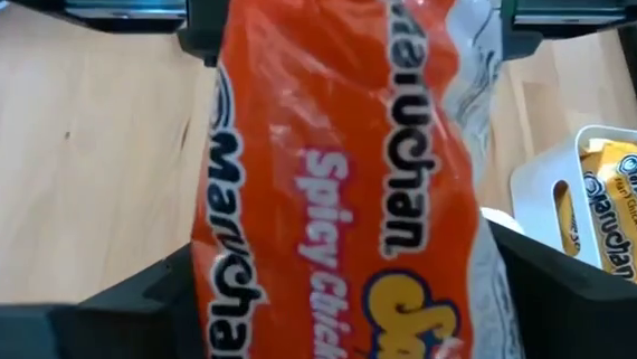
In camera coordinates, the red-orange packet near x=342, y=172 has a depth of 60 mm.
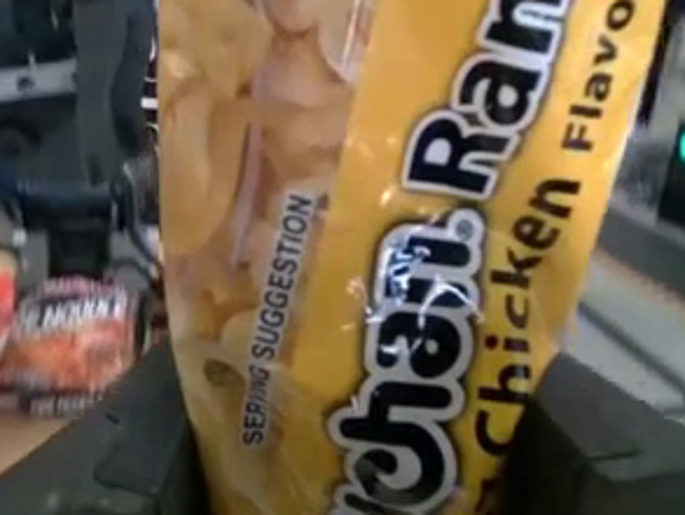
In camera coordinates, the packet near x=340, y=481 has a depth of 72 mm.
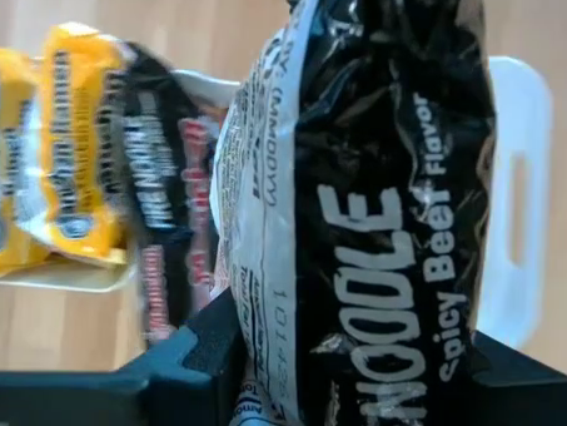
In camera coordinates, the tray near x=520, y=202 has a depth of 263 mm.
